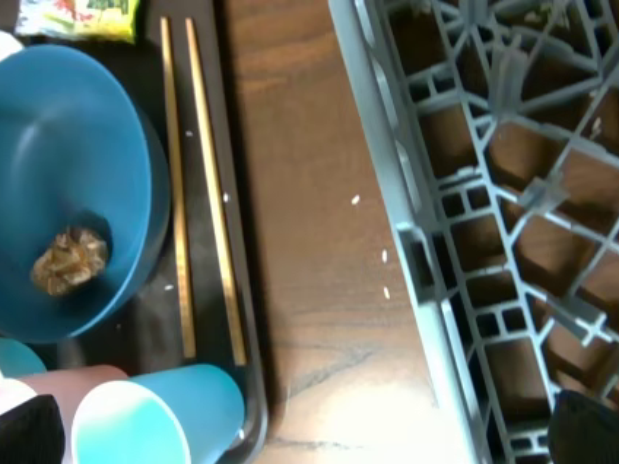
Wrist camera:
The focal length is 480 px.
[request] By how much, and which way, is the dark brown tray at <133, 342> off to the side of the gripper?
[reply] left: 13.2 cm
[request] How far past the fingertips, in the pointing direction, is the dark brown tray at <133, 342>?
[reply] 22.1 cm
